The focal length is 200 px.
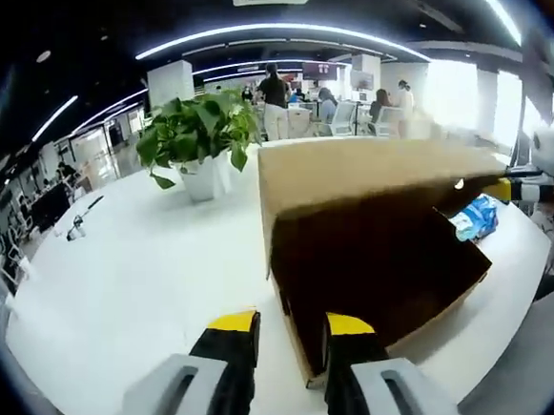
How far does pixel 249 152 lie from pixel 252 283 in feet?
2.368

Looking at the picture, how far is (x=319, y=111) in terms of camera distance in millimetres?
2739

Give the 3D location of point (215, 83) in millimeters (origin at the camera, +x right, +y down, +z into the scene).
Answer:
(-1993, -3890, 5219)

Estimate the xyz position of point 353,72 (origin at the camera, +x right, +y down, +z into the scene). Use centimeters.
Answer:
(129.8, -244.4, 282.2)

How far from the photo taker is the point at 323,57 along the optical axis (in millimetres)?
4941

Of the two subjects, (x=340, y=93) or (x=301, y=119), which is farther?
(x=340, y=93)

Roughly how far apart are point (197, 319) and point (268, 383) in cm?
13.9

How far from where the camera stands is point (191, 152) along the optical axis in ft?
1.350

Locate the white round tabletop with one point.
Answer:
[120,286]

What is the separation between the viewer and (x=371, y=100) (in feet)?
10.225

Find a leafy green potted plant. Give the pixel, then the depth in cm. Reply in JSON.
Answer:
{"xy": [194, 138], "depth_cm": 39.7}

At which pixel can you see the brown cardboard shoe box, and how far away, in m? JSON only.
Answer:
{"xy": [378, 258], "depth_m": 0.301}

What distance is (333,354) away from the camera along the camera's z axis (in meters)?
0.062

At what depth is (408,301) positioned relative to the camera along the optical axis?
226 millimetres

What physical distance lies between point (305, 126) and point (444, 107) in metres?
3.535

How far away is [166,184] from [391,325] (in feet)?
2.072

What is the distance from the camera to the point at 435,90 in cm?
306.9

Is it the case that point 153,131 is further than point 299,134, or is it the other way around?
point 299,134

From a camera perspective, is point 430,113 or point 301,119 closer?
point 301,119

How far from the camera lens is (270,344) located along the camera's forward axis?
8.30 inches
